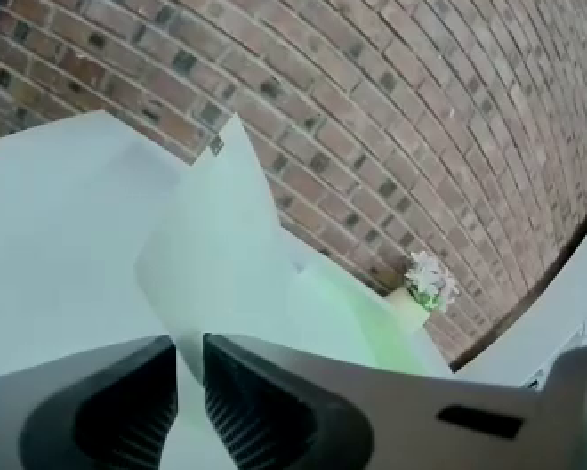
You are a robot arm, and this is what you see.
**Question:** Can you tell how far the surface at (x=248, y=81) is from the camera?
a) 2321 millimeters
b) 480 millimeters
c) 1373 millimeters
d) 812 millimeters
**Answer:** b

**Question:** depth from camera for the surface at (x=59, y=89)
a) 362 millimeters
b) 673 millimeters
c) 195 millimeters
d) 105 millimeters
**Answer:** a

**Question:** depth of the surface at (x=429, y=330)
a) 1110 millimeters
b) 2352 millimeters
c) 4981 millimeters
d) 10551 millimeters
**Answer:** a

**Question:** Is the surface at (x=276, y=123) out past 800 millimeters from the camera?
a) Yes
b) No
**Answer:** b

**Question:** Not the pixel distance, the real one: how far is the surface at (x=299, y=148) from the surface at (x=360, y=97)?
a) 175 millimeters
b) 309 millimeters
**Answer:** a

